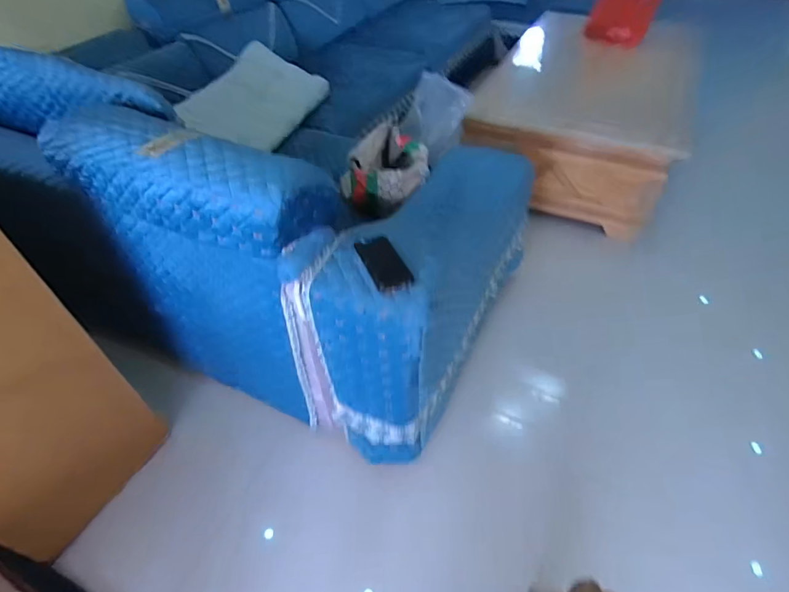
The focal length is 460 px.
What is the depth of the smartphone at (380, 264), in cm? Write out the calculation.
Edges: (369, 239), (398, 289)
Actual size parallel to the image plane ≈ 12.3 cm
Apparent size = √((398 - 369)² + (289 - 239)²) = 58 px
Distance = focal length × actual size / apparent size = 460 × 12.3 / 58 = 97.6 cm
